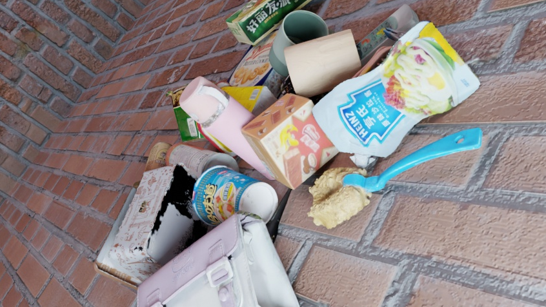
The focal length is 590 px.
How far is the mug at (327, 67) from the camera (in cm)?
90.9
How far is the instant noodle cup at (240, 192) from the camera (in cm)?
89.3
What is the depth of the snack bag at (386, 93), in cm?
74.1
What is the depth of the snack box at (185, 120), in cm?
114.5
